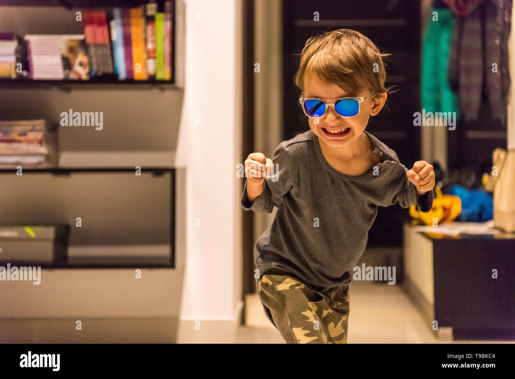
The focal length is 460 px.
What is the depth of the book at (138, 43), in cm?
181.2
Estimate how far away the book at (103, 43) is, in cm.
181.4
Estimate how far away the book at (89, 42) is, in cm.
181.9
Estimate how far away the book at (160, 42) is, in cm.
181.5
